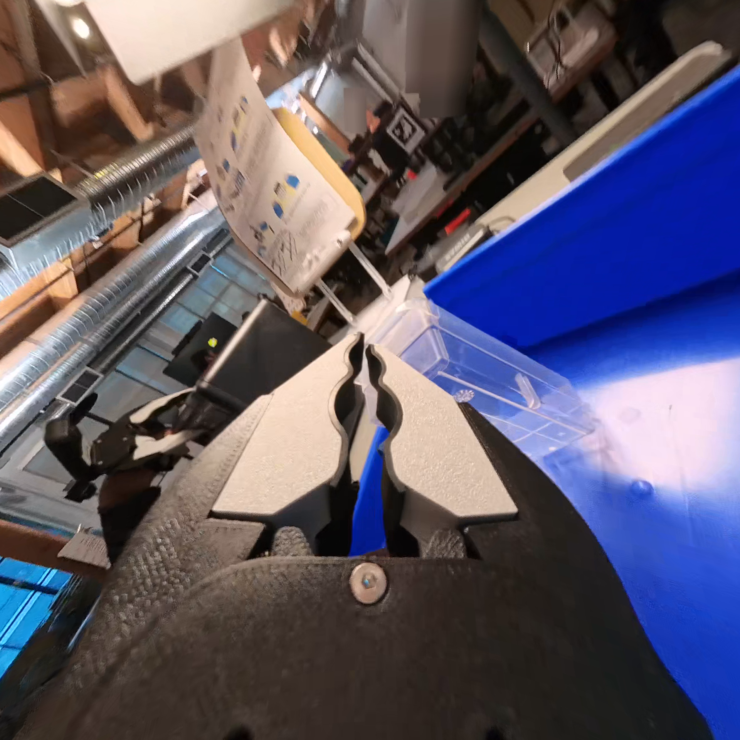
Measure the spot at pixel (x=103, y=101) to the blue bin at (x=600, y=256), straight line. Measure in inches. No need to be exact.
194

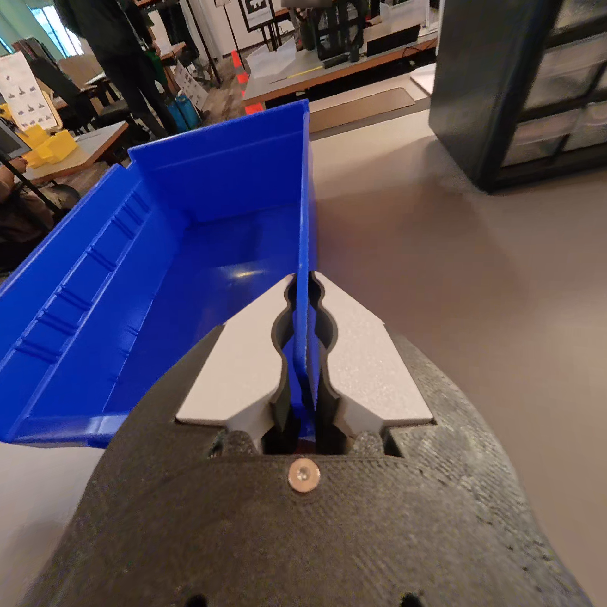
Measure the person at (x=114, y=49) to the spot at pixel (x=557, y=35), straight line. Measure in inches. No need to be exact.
132

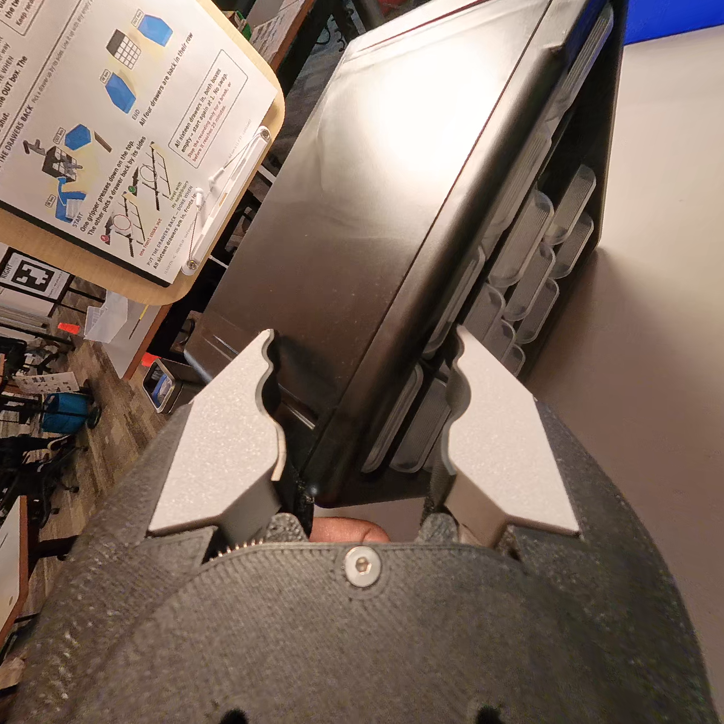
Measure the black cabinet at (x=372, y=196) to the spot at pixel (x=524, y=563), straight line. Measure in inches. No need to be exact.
6

